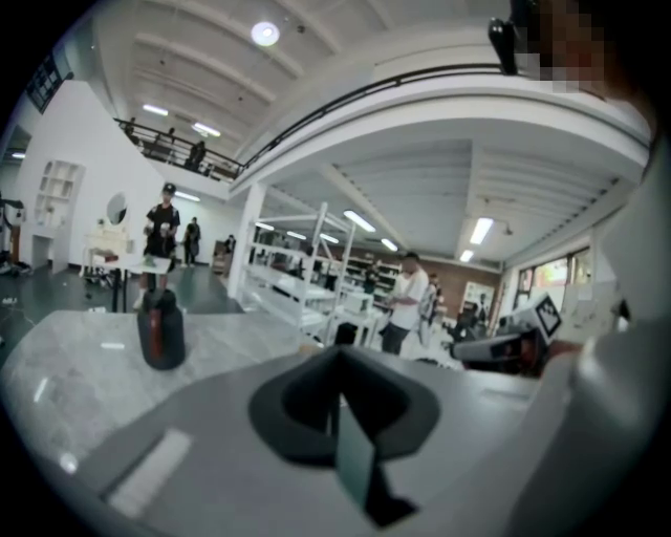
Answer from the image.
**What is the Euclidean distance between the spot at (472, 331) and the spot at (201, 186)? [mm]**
I get 7534 millimetres.

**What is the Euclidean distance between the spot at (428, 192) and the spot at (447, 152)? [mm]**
I get 950 millimetres.

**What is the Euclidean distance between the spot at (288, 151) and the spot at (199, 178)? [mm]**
I get 3651 millimetres.

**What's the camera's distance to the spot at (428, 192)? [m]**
Maybe 2.259 metres.

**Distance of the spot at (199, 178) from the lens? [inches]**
The depth is 132.7 inches.

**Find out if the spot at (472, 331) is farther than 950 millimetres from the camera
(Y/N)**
Y

